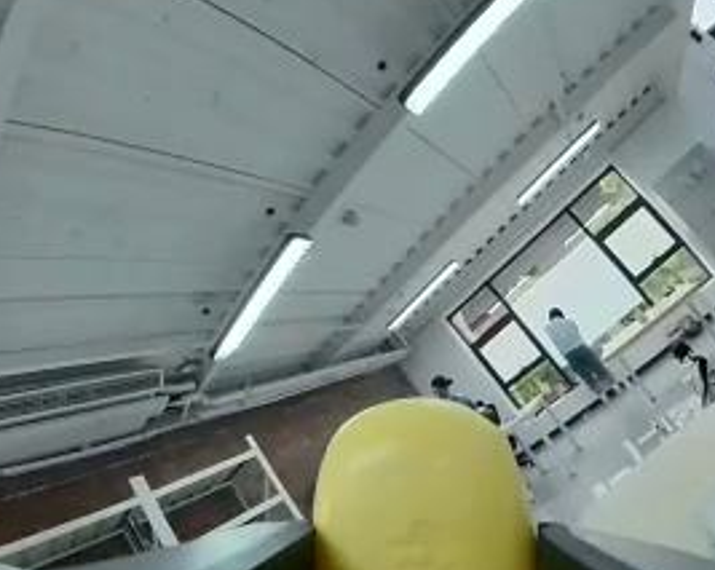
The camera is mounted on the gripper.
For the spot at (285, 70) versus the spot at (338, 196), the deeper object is the spot at (338, 196).
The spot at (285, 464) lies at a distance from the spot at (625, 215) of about 5.48 m.
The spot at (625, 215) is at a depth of 5.01 m.
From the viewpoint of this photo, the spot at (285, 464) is 3.97 m away.
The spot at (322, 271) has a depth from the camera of 3.83 m.
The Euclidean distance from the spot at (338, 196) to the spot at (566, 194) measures 4.17 m.
